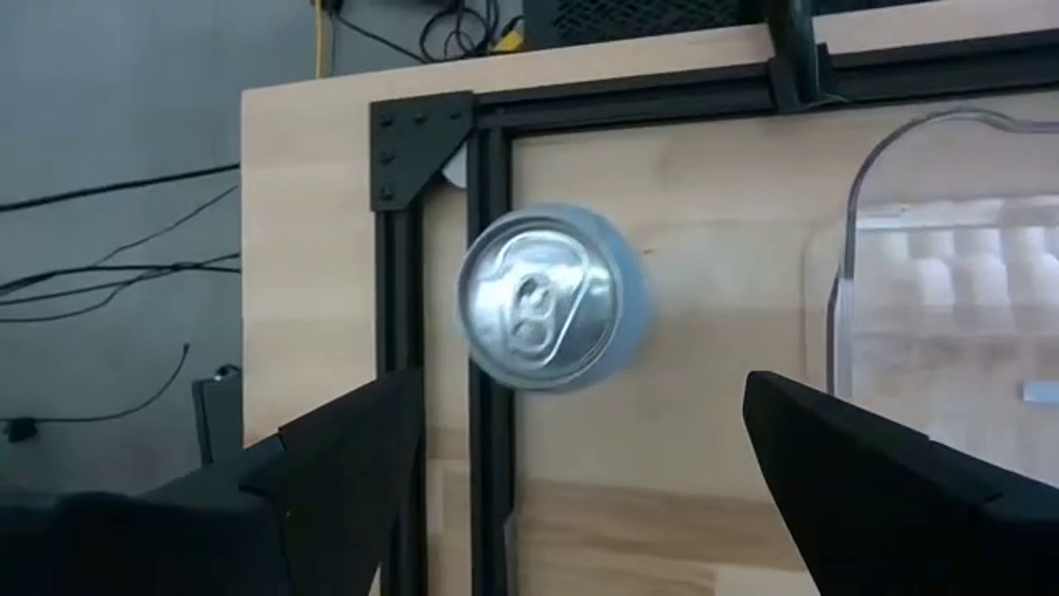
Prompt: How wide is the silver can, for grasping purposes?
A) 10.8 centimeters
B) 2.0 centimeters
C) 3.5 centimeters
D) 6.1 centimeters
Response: D

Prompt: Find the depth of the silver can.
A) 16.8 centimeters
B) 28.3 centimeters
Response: A

